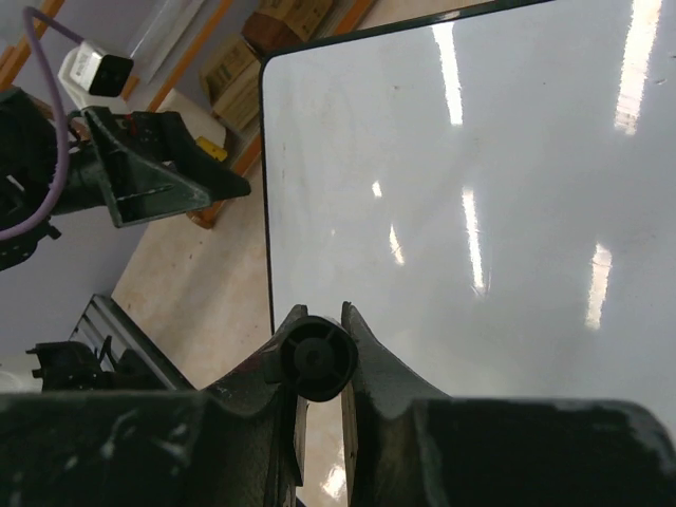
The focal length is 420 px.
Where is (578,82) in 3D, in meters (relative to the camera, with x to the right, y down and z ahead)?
(0.112, -0.081, 0.190)

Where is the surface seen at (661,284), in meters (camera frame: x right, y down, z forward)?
(0.154, 0.013, 0.194)

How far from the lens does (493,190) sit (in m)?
0.230

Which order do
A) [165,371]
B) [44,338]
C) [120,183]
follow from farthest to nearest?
[44,338]
[165,371]
[120,183]

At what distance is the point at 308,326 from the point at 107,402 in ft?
0.194

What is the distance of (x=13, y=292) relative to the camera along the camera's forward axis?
70.1 cm

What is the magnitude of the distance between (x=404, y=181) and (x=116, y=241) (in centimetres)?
70.8

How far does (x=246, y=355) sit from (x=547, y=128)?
414 mm

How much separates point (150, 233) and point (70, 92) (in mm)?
421

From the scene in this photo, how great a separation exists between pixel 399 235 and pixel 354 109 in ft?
0.287

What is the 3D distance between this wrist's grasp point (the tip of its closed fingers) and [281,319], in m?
0.242

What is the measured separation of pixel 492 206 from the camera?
0.233 metres

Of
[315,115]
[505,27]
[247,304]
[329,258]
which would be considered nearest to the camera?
[505,27]

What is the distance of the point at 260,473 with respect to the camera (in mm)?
56

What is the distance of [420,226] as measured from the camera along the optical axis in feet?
0.871

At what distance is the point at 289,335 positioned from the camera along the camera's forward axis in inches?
3.51

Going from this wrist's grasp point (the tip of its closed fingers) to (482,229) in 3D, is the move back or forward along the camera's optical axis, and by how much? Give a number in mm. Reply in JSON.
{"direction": "forward", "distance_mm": 92}

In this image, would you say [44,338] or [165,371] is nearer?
[165,371]

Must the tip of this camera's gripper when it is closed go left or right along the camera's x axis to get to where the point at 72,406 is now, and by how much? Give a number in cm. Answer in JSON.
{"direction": "left", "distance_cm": 1.8}

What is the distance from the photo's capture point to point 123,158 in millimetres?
345

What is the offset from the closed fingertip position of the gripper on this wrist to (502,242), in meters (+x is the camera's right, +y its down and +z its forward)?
(0.097, -0.028, 0.086)

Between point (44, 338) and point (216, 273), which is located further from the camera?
point (44, 338)

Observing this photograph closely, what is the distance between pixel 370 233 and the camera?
0.957ft

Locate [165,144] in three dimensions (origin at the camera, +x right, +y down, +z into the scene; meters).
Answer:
(-0.178, -0.116, 0.425)

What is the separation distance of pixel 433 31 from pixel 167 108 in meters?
0.453

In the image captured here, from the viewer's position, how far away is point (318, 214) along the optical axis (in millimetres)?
316

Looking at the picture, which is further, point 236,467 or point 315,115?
point 315,115
